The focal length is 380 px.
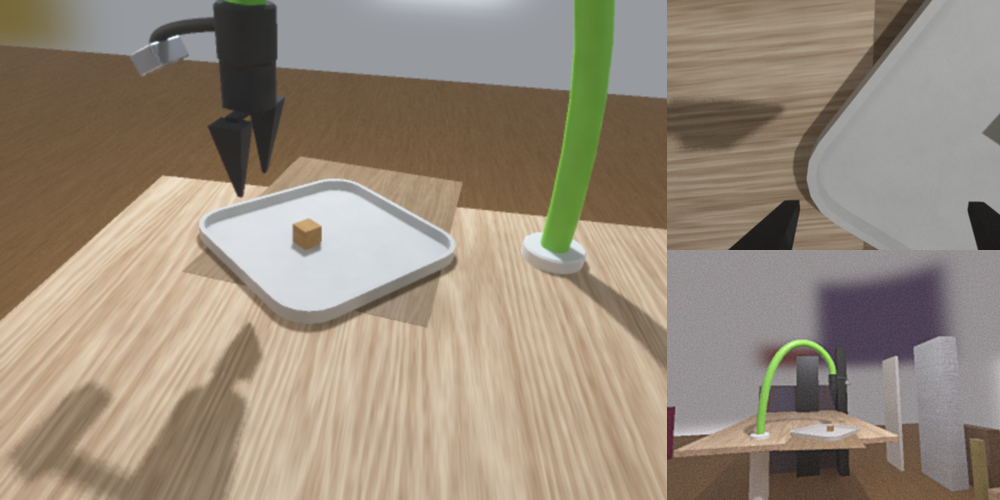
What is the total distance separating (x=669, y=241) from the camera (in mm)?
369

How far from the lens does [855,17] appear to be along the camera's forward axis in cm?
26.8

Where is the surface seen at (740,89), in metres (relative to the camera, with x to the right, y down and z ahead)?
(-0.071, -0.027, 0.298)

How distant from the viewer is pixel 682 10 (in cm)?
27.8

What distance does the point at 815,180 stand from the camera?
0.303 meters

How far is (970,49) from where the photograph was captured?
0.873 ft

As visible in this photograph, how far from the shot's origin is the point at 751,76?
294 mm

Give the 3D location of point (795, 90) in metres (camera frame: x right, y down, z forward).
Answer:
(-0.028, -0.026, 0.295)

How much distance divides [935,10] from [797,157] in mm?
158

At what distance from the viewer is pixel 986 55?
267mm

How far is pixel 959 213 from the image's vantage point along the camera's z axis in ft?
1.067

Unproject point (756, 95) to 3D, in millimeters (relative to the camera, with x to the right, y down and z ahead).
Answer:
(-59, -23, 299)

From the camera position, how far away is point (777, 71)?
0.952ft

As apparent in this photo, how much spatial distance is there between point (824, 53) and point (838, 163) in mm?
91
